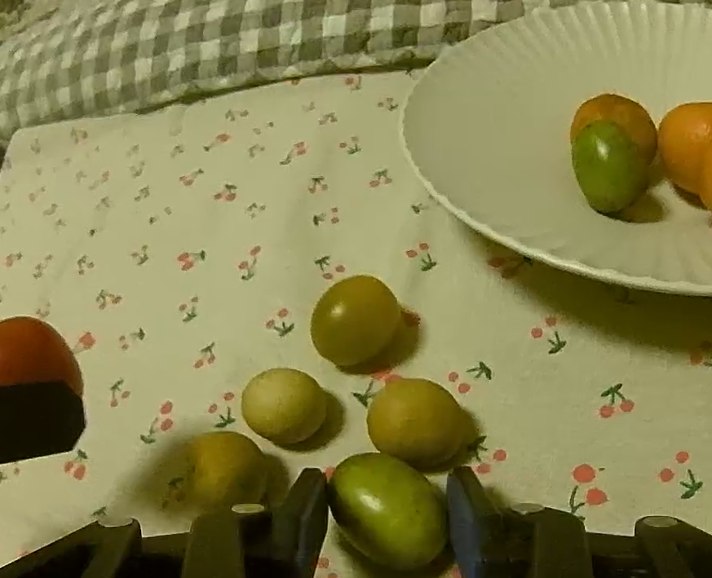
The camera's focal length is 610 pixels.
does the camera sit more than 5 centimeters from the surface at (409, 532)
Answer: Yes
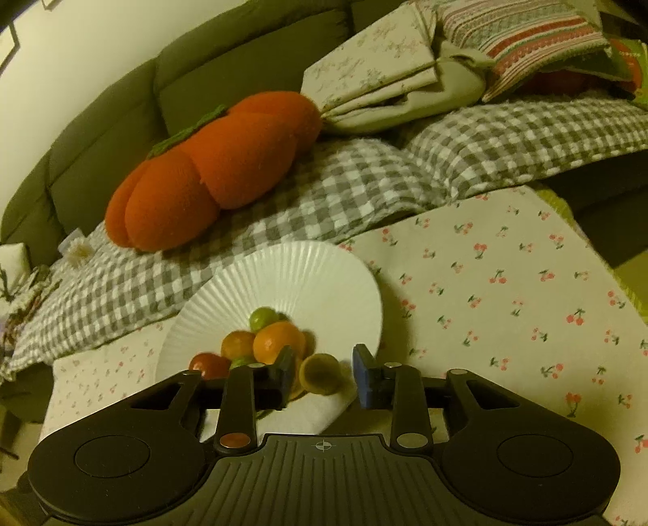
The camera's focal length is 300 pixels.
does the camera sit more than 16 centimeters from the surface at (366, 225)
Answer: Yes
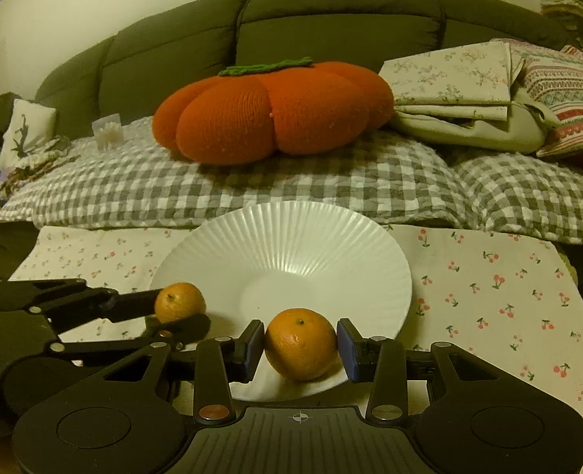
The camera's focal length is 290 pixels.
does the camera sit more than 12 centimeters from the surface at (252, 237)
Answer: Yes
